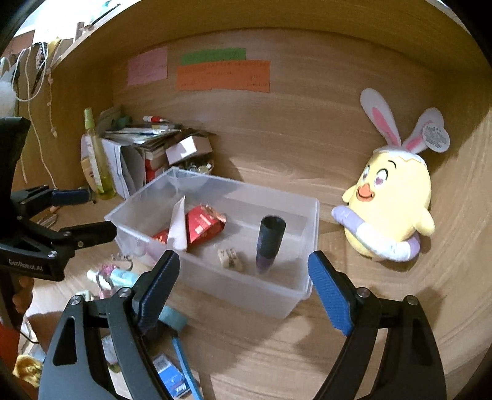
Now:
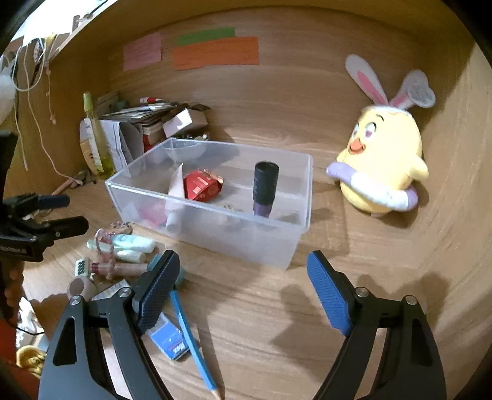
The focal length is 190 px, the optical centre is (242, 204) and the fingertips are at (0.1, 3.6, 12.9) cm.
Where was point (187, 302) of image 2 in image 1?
[188, 346]
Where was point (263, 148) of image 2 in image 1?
[270, 188]
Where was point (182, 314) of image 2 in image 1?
[183, 356]
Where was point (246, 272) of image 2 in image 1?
[245, 320]
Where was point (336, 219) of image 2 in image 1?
[338, 264]
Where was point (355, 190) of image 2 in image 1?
[360, 240]
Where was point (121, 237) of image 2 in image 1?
[121, 274]
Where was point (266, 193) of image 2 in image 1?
[270, 249]
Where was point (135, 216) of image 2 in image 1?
[135, 250]
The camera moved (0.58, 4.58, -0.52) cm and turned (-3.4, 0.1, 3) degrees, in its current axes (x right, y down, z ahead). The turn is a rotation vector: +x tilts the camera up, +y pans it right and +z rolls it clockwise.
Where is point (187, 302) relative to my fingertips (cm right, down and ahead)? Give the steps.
Match in image 1: (188, 346)
Lens distortion: too large to triangulate
Depth by eye ≈ 17.2 cm
Right of the camera ≈ -5.6 cm
Down from the camera ≈ 10.1 cm
Offset = (right, down, depth) - fingertips = (-5.6, 10.1, 17.2) - (0.1, 3.6, 12.9) = (-5.7, 6.5, 4.3) cm
Between the fingers? no
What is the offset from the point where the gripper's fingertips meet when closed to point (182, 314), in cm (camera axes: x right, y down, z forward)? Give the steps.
Match in image 1: (183, 356)
Lens distortion: too large to triangulate
Depth by eye ≈ 14.8 cm
Right of the camera ≈ -5.5 cm
Down from the camera ≈ 10.1 cm
Offset = (right, down, depth) - fingertips = (-5.5, 10.1, 14.8) - (0.1, 3.6, 12.9) = (-5.6, 6.5, 1.9) cm
Between the fingers? no
